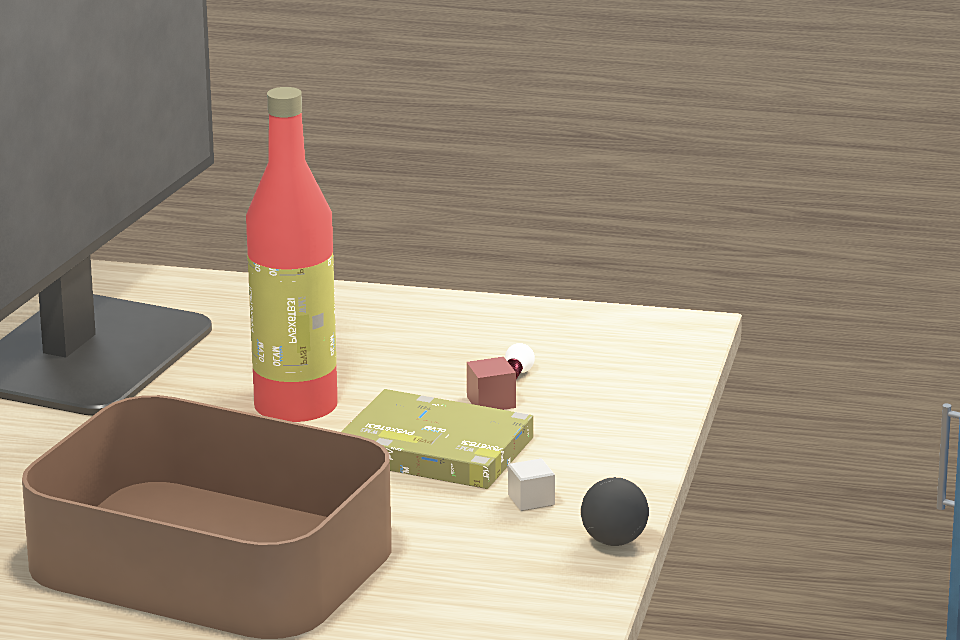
So is pixel column 693, row 506 further from the camera than 1000 centimetres, would you say? Return JSON. Answer: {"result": false}
How far off is the box seen at column 444, row 436 from whoever took this picture? Measure in centimetres. Return JSON. Answer: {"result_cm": 275}
Find the depth of the bottle seen at column 291, row 277. Measure in centimetres. Return JSON. Answer: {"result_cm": 277}
How long would a straight line from the box seen at column 444, row 436 to the block seen at column 531, row 484 be? Measure in centimetres. Return JSON. Answer: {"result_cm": 12}
Which is further into the scene, the block seen at column 531, row 484 or pixel column 846, row 194? Return JSON. Answer: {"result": "pixel column 846, row 194"}
